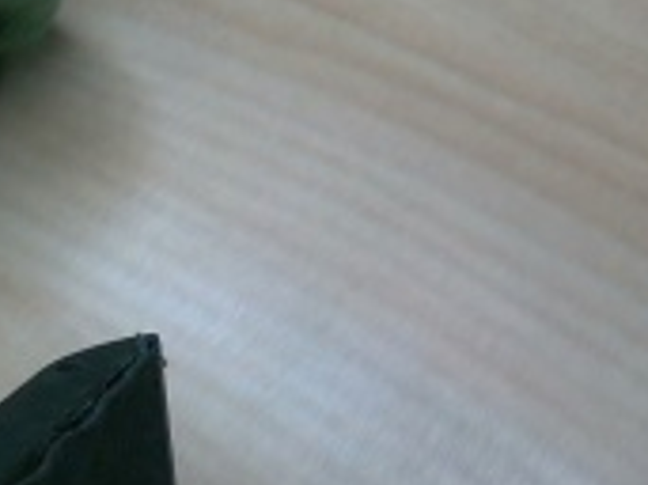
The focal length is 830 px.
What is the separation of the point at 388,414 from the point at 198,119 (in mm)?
64

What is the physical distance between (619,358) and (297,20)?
87 millimetres

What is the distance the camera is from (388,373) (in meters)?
0.124

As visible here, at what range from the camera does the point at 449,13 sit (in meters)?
0.157

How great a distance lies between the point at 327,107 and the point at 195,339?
48 millimetres

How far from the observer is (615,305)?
0.124 m

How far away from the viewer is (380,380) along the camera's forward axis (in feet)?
0.405

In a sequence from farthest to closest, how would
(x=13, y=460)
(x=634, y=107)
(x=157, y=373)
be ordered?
1. (x=634, y=107)
2. (x=157, y=373)
3. (x=13, y=460)

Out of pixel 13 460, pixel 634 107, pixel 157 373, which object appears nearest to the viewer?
pixel 13 460

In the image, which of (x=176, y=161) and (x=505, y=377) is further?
(x=176, y=161)

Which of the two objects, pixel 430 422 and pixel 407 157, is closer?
pixel 430 422

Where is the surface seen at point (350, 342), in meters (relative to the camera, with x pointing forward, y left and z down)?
(0.127, -0.004, 0.016)

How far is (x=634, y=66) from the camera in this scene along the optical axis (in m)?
0.146

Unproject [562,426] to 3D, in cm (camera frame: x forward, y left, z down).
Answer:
(11.6, -3.5, 2.7)

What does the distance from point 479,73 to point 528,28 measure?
14 millimetres

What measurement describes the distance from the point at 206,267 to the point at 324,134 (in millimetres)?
31

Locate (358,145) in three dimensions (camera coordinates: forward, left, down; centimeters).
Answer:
(14.5, -0.6, -1.6)

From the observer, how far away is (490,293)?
0.128m

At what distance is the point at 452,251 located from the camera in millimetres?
133

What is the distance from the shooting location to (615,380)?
11.8 cm

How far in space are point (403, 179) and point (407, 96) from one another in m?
0.018

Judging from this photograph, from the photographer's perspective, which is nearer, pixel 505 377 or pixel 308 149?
pixel 505 377

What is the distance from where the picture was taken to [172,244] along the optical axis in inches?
5.52
